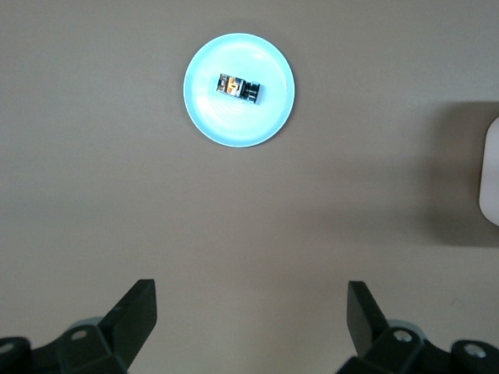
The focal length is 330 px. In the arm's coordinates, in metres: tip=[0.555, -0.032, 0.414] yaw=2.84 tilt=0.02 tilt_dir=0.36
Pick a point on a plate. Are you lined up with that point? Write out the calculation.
Plate: at (244, 125)
Going straight down, the gripper lands at: (269, 187)
Offset right in the image ~ -0.041 m
Offset up in the image ~ 0.109 m
Image right, in the arm's axes = (cos(yaw), sin(yaw)) = (cos(2.84), sin(2.84)) = (-0.955, 0.297)
Image up, in the arm's axes = (-sin(yaw), cos(yaw)) = (-0.297, -0.955)
Move = offset right * image right + offset up * image up = -0.041 * (-0.955, 0.297) + 0.109 * (-0.297, -0.955) = (0.007, -0.116) m
Target = tip + move = (0.555, -0.032) + (0.007, -0.116) = (0.562, -0.148) m
Distance to move = sqrt(0.007**2 + (-0.116)**2) = 0.116 m
Lined up (within 0.02 m)? 0.116 >= 0.02, so no
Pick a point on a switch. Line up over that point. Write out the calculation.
Switch: at (240, 88)
Going straight down, the gripper lands at: (269, 187)
Offset right in the image ~ -0.042 m
Offset up in the image ~ 0.167 m
Image right, in the arm's axes = (cos(yaw), sin(yaw)) = (cos(2.84), sin(2.84)) = (-0.955, 0.297)
Image up, in the arm's axes = (-sin(yaw), cos(yaw)) = (-0.297, -0.955)
Move = offset right * image right + offset up * image up = -0.042 * (-0.955, 0.297) + 0.167 * (-0.297, -0.955) = (-0.009, -0.172) m
Target = tip + move = (0.555, -0.032) + (-0.009, -0.172) = (0.546, -0.204) m
Distance to move = sqrt((-0.009)**2 + (-0.172)**2) = 0.172 m
Lined up already (within 0.02 m)? 0.172 >= 0.02, so no
